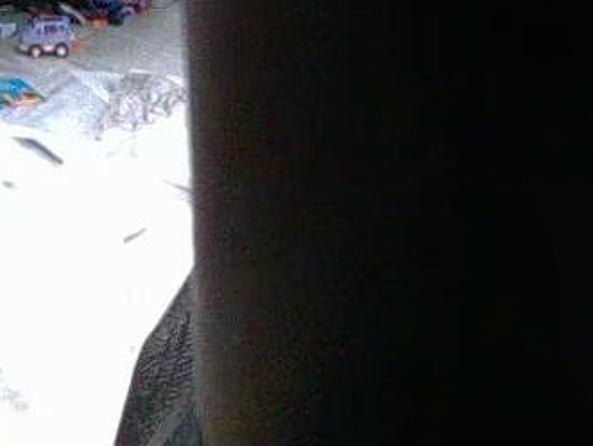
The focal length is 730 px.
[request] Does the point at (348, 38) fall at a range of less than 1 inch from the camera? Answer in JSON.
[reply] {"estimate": false}
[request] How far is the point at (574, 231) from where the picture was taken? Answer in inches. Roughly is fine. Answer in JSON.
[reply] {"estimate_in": 3}
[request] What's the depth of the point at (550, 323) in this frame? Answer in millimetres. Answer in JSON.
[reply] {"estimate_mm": 70}
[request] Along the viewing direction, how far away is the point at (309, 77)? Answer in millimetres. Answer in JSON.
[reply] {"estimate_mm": 63}
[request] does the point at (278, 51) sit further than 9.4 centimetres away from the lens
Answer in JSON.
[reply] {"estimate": false}
